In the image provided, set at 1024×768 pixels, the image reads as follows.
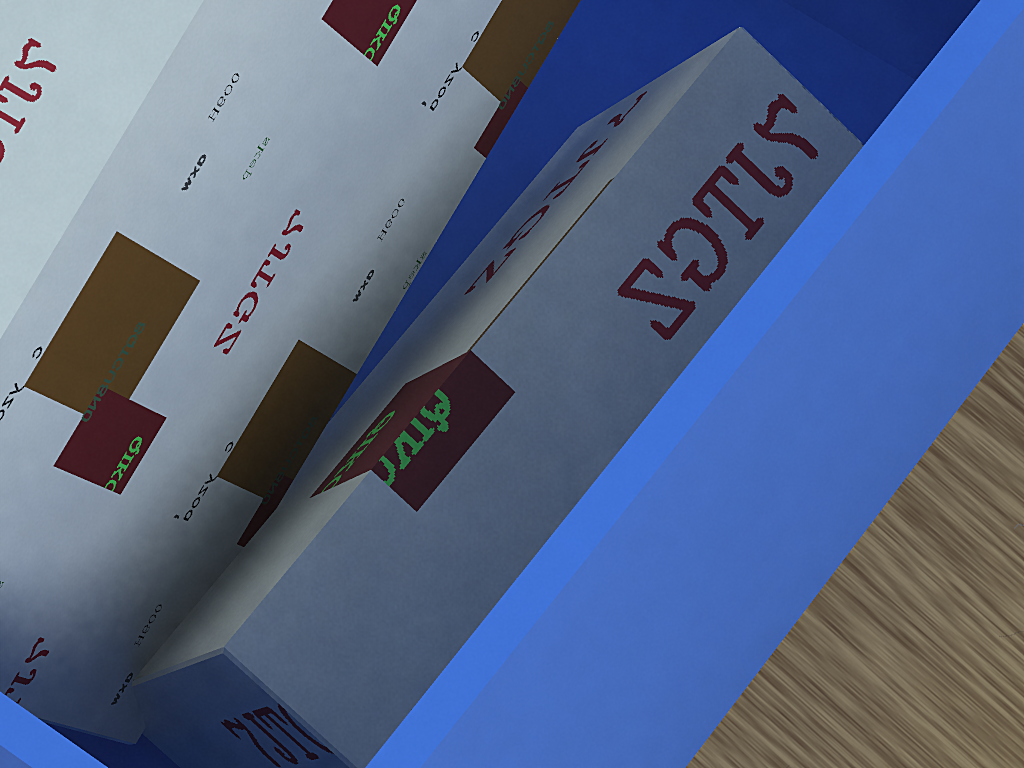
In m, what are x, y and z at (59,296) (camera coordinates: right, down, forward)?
(-0.079, -0.015, 0.663)

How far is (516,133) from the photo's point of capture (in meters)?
0.878

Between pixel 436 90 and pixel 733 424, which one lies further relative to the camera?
pixel 436 90

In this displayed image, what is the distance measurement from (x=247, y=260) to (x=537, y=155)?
0.548ft

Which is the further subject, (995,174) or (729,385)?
(995,174)

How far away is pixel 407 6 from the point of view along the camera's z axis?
72.4 cm

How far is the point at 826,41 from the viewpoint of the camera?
2.915 feet

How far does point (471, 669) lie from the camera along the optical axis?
2.080ft

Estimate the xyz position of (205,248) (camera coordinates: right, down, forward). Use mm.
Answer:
(-57, -25, 702)

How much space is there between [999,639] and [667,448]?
0.190 metres

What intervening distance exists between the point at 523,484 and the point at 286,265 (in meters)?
0.063

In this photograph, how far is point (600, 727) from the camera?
720 mm

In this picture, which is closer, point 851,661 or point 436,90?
point 436,90

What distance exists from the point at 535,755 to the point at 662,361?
4.07 inches

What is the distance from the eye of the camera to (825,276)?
0.677 metres

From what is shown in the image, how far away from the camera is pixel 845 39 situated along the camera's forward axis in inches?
34.99

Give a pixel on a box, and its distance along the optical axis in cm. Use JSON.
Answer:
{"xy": [494, 417], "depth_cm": 74.3}

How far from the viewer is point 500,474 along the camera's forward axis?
74.2 centimetres
